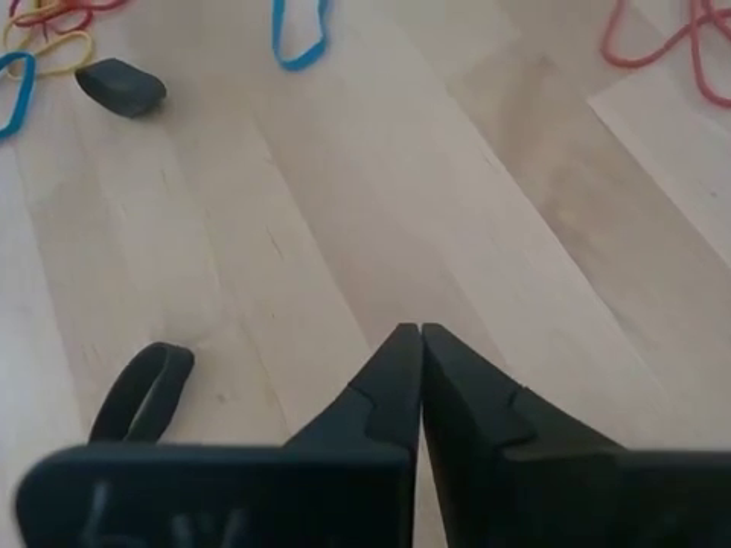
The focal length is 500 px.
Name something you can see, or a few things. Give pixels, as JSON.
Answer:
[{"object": "dark band", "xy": [140, 387]}, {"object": "blue band", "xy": [296, 35]}]

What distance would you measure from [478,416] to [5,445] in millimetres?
269

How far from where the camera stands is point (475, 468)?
0.070m

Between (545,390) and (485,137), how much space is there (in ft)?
0.383

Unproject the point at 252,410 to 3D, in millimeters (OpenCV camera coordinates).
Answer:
(-50, 60, 219)

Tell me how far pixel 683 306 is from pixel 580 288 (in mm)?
38

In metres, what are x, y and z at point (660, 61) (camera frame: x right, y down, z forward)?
(0.134, -0.096, 0.221)

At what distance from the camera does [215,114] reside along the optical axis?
27.3cm

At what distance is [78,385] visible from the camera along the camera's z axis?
9.58 inches

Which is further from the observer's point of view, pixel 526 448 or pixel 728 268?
pixel 728 268

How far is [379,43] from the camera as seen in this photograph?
0.856 ft

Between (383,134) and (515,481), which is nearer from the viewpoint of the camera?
(515,481)

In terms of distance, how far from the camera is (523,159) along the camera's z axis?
8.79 inches

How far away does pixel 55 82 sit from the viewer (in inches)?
12.24

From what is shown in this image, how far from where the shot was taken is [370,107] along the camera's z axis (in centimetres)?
25.1

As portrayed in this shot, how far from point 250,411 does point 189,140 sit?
0.151 meters

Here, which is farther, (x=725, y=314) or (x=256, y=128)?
(x=256, y=128)

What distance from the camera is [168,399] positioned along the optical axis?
0.220 metres
